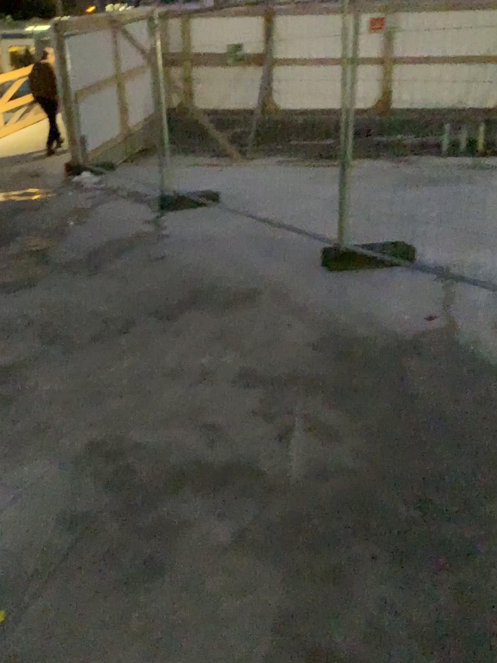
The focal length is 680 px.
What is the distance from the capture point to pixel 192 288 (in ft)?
15.4

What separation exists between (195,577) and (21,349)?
6.90 feet

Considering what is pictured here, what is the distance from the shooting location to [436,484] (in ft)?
8.37

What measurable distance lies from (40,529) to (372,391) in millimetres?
1655

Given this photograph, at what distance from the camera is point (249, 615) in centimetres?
195

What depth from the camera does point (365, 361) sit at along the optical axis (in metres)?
3.56

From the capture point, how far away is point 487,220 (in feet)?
13.9

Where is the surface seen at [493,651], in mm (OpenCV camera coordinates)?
(660, 859, 1825)

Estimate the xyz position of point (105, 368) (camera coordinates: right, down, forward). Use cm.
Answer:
(-74, 19, 352)

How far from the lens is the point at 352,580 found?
2085mm

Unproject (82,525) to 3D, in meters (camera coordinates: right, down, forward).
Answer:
(-0.57, 0.67, 2.33)

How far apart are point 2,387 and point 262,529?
65.6 inches

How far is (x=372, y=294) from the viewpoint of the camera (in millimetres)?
4508

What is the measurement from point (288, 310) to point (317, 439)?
60.4 inches

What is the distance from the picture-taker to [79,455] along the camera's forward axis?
2748mm

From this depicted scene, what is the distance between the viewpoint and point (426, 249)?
187 inches

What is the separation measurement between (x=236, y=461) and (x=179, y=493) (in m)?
0.30

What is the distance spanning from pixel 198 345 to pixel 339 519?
1641 mm
